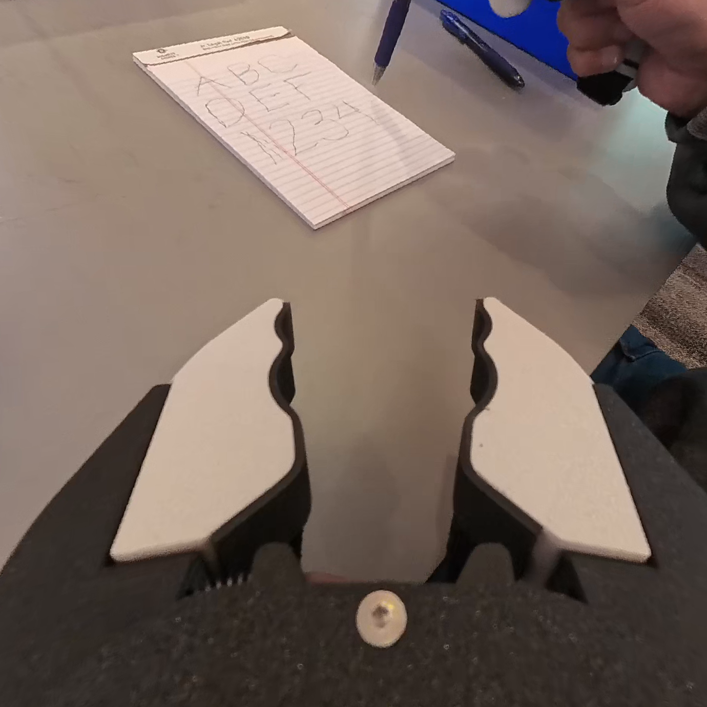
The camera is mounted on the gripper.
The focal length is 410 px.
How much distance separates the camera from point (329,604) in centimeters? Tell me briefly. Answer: Close to 5.2 centimetres.
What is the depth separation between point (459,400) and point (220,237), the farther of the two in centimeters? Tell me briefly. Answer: About 3.5 centimetres.
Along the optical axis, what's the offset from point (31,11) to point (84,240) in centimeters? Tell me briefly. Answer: That's about -10.1 centimetres.
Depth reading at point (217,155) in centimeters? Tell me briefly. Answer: That's 26.0 centimetres.
